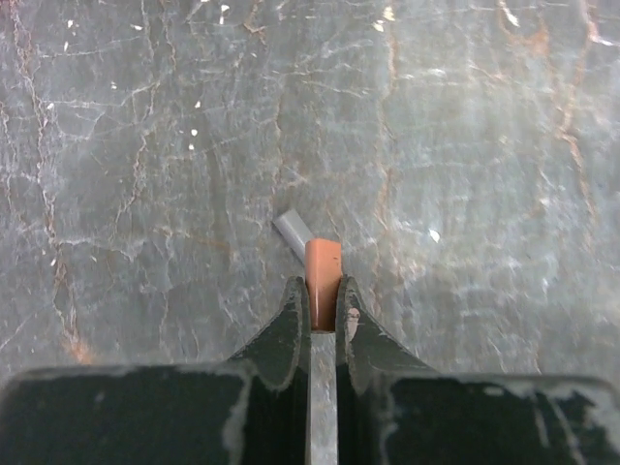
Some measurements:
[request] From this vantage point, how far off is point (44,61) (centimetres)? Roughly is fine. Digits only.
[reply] 21
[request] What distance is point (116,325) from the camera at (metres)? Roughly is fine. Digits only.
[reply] 0.23
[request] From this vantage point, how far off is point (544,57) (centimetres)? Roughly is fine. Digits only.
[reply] 20
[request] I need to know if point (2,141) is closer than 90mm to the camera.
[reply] no
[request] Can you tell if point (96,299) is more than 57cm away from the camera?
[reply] no
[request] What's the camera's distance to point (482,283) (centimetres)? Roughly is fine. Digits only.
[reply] 22
